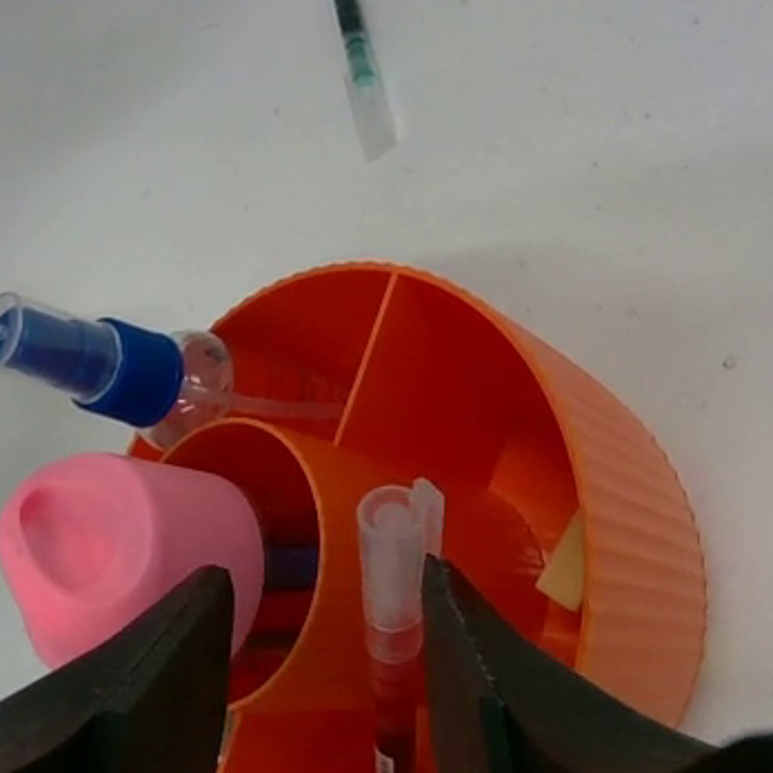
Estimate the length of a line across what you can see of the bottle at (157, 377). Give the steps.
Real size ~ 2.6 cm
Endpoints: (146, 439), (166, 335)
Size in pixels = sqrt((166 - 146)**2 + (439 - 335)**2) = 106 px
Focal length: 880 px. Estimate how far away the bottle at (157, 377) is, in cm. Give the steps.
Depth = focal length * real size / size in pixels = 880 * 2.6 / 106 = 21.6 cm
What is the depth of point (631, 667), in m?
0.17
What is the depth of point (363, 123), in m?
0.35
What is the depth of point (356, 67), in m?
0.35
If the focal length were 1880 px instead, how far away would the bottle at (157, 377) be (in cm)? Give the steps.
Depth = focal length * real size / size in pixels = 1880 * 2.6 / 106 = 46.1 cm
